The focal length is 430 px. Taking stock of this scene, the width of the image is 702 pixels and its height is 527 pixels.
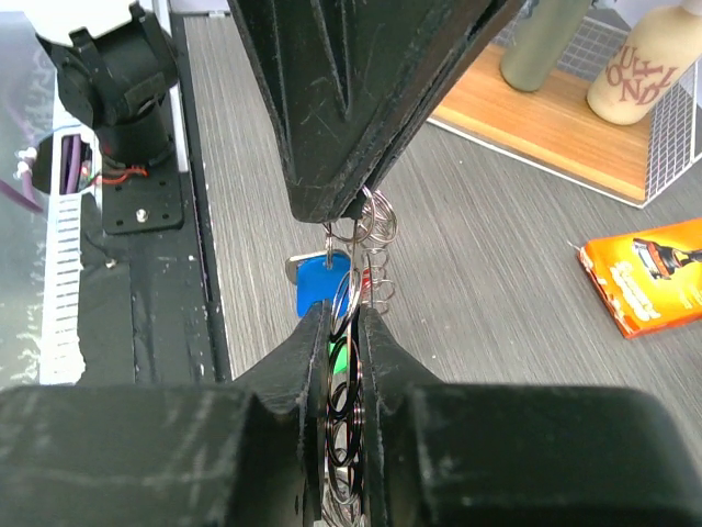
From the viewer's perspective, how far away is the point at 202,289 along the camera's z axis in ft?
1.251

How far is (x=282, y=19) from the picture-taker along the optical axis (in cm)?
10.8

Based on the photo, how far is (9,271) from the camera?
362 mm

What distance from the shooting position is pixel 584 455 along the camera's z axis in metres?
0.031

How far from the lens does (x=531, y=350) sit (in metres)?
0.397

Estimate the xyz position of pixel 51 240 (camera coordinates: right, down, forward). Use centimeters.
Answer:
(-27.0, -2.0, 38.1)

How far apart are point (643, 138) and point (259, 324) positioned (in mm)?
533

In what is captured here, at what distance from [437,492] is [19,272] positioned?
441mm

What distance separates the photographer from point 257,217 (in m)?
0.426

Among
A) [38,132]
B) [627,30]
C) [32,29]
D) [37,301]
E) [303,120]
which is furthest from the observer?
[627,30]

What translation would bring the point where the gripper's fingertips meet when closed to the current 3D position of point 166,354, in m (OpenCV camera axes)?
(-0.149, 0.056, 0.199)

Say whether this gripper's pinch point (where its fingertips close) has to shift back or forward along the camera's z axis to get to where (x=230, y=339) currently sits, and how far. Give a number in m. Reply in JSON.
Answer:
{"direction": "forward", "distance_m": 0.214}

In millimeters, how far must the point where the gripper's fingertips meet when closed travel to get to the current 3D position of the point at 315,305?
14

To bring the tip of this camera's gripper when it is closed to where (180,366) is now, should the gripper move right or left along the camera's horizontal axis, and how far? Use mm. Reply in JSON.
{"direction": "left", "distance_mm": 136}

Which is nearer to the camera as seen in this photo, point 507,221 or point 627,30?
point 507,221

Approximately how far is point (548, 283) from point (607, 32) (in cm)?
35.9

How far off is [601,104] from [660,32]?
0.313ft

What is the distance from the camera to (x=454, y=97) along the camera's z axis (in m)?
0.537

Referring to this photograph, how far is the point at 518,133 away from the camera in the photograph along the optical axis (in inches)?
20.53

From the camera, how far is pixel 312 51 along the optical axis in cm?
10.8

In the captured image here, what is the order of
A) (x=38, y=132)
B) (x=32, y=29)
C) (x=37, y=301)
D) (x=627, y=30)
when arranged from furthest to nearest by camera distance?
(x=627, y=30), (x=32, y=29), (x=38, y=132), (x=37, y=301)

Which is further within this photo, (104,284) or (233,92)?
(233,92)

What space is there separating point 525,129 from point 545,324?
254 millimetres

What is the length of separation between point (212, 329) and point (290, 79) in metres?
0.292

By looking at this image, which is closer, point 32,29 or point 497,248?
point 497,248

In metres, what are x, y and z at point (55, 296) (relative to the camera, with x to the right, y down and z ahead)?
(-0.250, 0.028, 0.357)

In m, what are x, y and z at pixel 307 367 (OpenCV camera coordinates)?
(-0.009, 0.022, 0.089)
